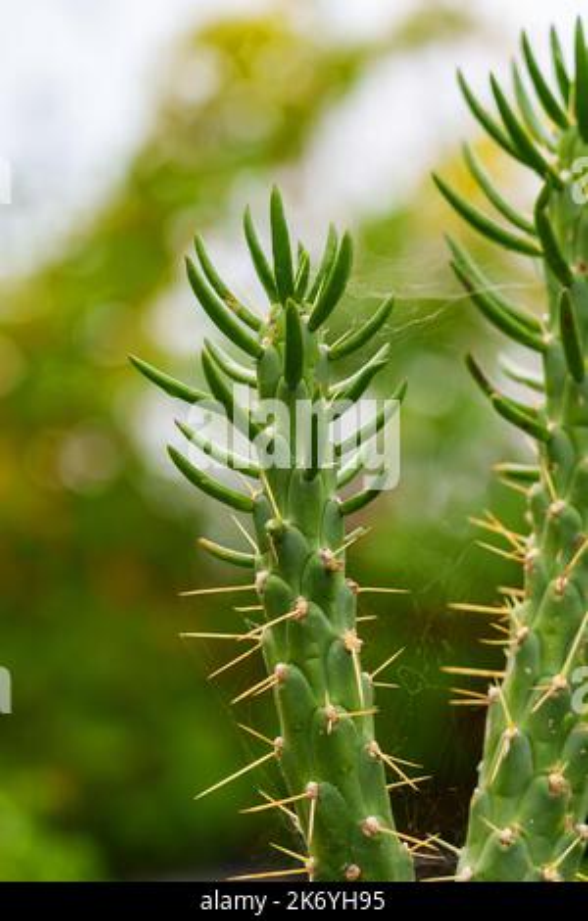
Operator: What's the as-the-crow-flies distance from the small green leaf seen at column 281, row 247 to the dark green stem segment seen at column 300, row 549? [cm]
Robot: 12.5cm
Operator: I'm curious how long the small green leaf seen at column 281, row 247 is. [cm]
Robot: 4.0cm
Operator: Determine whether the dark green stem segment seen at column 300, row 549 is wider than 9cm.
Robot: No
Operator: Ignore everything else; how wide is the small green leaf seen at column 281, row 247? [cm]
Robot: 0.6cm
